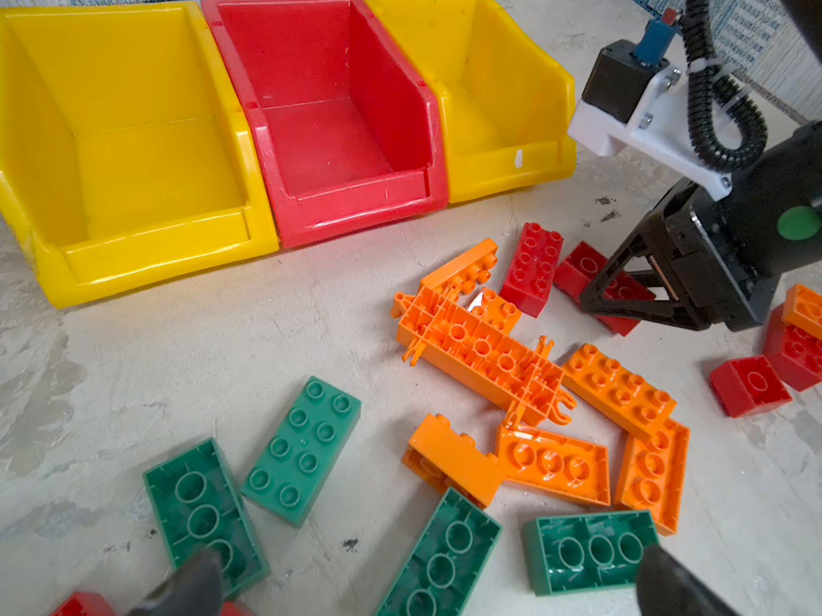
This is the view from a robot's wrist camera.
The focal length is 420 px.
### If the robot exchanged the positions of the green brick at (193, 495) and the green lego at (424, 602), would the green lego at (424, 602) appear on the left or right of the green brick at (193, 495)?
left

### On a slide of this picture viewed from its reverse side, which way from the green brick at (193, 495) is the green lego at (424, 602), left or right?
left

